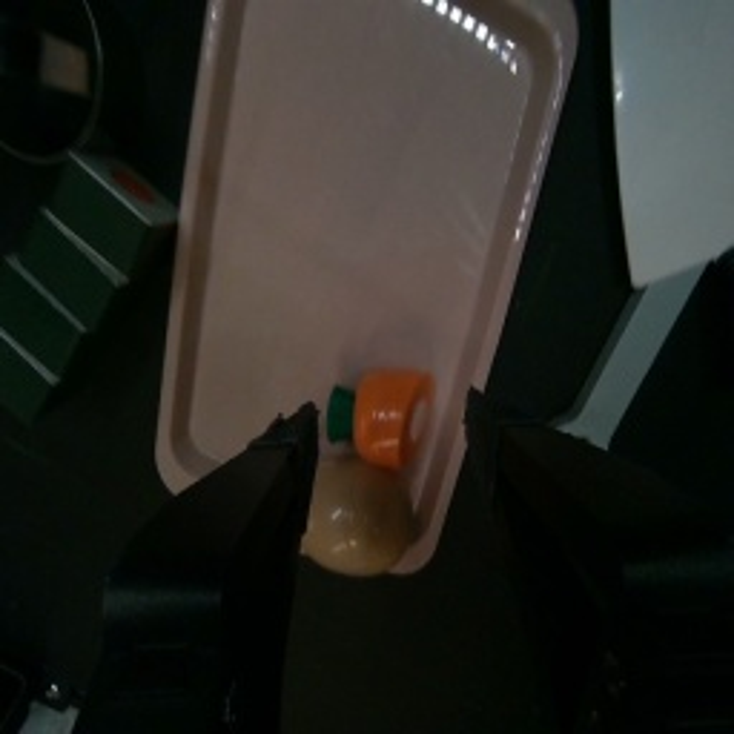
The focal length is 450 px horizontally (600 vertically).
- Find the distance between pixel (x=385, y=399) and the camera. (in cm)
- approximately 20.8 centimeters
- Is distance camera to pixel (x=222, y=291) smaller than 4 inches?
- nope
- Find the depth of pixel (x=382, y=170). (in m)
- approximately 0.212 meters
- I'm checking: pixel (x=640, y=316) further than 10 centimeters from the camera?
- yep
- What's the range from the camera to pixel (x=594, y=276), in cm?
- approximately 21.9 centimeters
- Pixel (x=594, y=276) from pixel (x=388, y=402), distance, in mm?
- approximately 112 millimeters
